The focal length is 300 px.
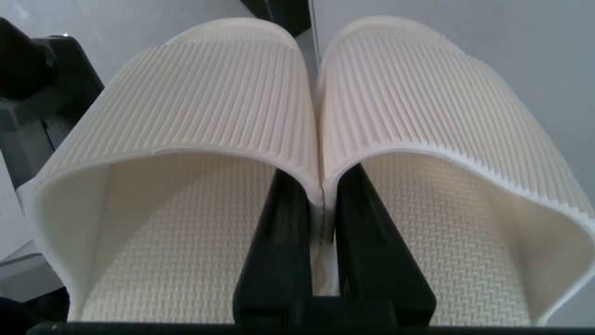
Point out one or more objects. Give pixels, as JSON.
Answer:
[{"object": "white ribbed slippers", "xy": [204, 121]}]

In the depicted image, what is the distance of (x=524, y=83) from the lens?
34.0 cm

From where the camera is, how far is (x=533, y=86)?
1.099ft
